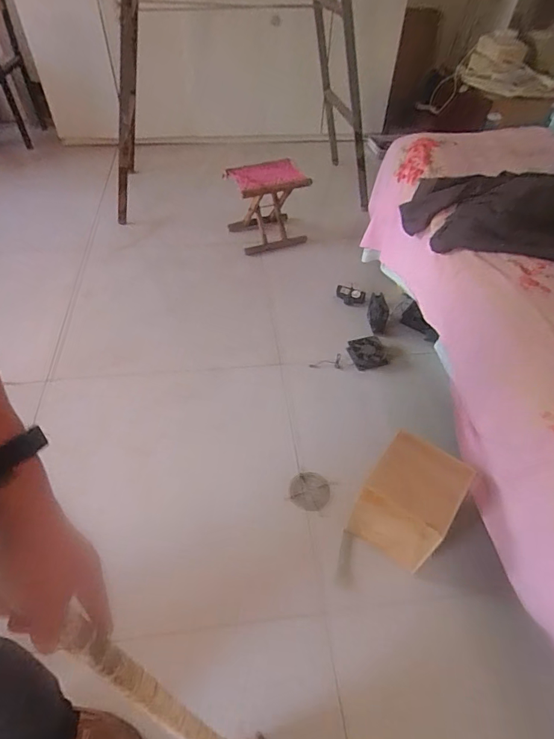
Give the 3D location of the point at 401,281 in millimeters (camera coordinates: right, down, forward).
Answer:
(425, -300, 1464)

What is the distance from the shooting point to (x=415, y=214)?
123.0 cm

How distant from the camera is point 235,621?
3.209 ft

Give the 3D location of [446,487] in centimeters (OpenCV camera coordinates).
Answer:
(36.1, 25.0, 91.1)

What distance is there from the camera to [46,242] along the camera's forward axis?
6.532ft

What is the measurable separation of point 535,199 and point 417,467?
71.2 cm

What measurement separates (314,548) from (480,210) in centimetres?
96.1

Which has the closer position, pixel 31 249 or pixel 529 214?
pixel 529 214

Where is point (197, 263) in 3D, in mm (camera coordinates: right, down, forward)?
(-360, -477, 1935)

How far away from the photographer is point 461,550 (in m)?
1.056

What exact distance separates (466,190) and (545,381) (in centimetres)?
57.0

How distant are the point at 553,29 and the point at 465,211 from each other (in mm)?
1529

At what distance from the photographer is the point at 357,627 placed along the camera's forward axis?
96.5 cm

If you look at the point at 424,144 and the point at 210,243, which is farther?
the point at 210,243

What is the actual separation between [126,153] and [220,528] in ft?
6.126

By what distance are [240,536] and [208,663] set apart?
0.286m

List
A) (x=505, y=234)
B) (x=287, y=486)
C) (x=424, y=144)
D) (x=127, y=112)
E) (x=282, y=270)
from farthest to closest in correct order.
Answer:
(x=127, y=112)
(x=282, y=270)
(x=424, y=144)
(x=287, y=486)
(x=505, y=234)

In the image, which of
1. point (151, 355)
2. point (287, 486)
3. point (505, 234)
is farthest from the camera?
point (151, 355)

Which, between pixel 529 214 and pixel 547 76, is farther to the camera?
pixel 547 76

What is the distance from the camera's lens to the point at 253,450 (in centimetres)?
128.1

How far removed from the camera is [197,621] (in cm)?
97.3

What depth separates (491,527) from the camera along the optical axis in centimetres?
97.8

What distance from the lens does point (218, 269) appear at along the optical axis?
1.873m
